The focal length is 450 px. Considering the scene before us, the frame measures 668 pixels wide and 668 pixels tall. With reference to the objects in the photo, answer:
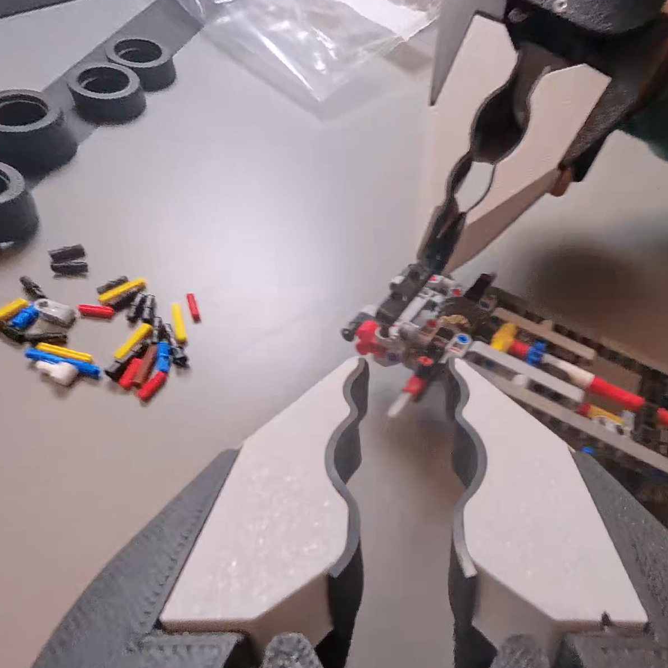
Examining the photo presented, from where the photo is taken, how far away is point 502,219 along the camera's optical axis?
202 millimetres

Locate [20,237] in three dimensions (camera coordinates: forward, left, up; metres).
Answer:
(0.284, 0.161, 0.047)

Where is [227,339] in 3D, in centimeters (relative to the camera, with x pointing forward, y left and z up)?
(25.6, 5.3, -0.6)

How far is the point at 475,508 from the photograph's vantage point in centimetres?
7.4

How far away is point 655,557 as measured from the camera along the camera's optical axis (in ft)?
0.20

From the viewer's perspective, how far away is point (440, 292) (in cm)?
21.4

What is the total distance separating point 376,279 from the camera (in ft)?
0.94

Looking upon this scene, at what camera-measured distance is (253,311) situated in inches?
10.54

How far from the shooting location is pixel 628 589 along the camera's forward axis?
56mm

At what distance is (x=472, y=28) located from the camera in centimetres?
21.0

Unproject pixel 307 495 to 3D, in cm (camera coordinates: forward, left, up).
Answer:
(8.2, 0.4, -3.0)

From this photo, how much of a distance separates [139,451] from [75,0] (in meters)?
0.40

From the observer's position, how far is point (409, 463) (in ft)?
0.71

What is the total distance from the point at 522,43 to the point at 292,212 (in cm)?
15.9

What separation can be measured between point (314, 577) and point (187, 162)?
322 mm
